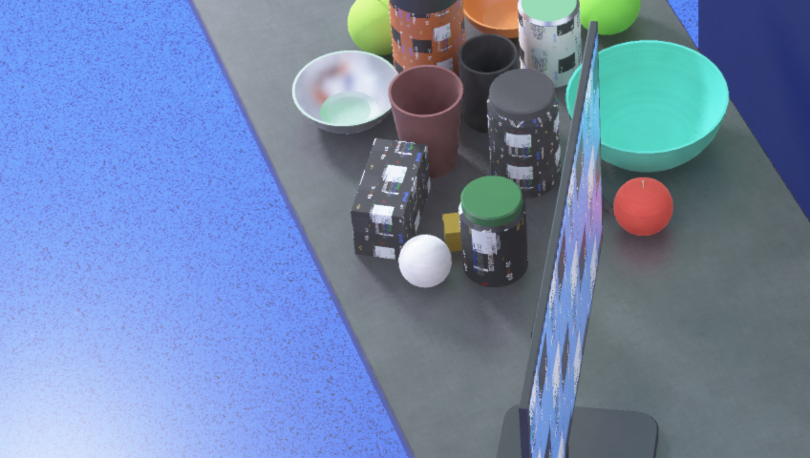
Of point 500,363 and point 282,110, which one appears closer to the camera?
point 500,363

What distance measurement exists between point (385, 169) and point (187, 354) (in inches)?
36.90

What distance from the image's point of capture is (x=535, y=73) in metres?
3.69

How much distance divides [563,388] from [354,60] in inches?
30.36

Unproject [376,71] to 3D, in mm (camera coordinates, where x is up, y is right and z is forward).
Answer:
(191, -34, 3873)

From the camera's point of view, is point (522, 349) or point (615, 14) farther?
point (615, 14)

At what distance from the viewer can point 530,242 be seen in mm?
3698

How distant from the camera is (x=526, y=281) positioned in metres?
3.66

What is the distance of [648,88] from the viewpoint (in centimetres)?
383.0

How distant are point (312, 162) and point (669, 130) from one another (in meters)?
0.42

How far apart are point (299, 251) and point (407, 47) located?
927mm

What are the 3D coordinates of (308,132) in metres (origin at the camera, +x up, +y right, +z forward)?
(0.116, -0.116, 3.847)

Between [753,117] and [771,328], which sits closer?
[771,328]

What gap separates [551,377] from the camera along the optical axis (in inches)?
123.01

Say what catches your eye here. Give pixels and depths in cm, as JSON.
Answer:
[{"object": "cup", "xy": [429, 113], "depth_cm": 379.0}, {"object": "bowl", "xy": [345, 91], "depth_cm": 388.5}]

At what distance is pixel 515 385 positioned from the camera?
11.648ft

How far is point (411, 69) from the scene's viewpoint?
12.287 feet

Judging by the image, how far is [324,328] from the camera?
4.57 m
